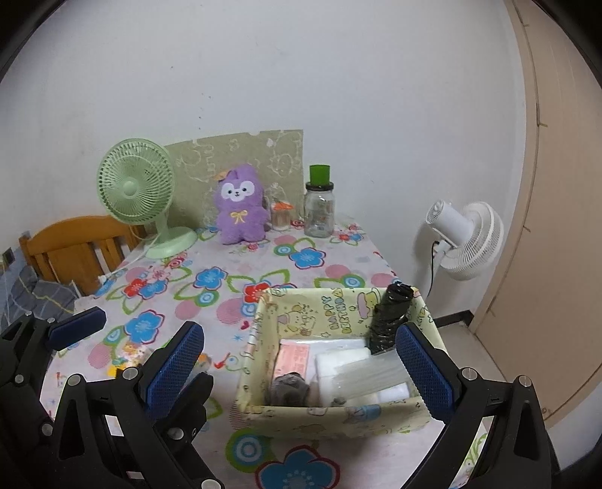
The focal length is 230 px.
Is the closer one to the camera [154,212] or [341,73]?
[154,212]

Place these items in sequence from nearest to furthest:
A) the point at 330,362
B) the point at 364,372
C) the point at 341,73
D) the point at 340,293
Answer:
the point at 364,372 < the point at 330,362 < the point at 340,293 < the point at 341,73

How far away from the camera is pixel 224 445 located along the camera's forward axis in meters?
0.185

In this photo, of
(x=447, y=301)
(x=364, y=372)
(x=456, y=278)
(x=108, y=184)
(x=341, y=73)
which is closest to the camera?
(x=364, y=372)

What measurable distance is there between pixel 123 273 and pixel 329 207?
22.40 inches

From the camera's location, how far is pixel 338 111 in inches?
22.60

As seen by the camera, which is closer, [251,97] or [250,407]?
[250,407]

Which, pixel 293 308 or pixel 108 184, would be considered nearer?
pixel 293 308

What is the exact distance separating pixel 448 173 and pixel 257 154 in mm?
680

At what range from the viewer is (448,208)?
59.4 cm

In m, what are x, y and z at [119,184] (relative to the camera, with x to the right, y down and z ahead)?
(-0.406, -0.166, 0.388)

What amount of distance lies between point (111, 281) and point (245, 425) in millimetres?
494

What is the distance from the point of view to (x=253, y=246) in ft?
1.906

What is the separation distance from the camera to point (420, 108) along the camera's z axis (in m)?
0.566

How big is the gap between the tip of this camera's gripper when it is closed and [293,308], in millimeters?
155

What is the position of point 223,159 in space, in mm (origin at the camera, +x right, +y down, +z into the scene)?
(-223, -290, 614)

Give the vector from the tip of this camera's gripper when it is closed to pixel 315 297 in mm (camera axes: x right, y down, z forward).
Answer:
(19, 11, 143)

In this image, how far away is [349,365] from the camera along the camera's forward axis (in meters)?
0.231

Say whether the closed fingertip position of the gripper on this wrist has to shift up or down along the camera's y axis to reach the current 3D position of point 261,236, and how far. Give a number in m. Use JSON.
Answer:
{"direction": "up", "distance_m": 0.093}

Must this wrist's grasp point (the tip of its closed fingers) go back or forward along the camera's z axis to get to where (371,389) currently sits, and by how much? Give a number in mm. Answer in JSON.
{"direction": "forward", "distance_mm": 77}

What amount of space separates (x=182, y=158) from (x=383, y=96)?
0.641 meters

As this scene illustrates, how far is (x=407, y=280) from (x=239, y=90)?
944mm

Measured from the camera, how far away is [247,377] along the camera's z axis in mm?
176

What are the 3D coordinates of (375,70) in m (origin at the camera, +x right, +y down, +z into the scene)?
(0.232, -0.567, 0.503)

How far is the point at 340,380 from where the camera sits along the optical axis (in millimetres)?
221

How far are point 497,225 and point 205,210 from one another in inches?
36.33

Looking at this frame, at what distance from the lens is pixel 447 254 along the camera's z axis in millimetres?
668
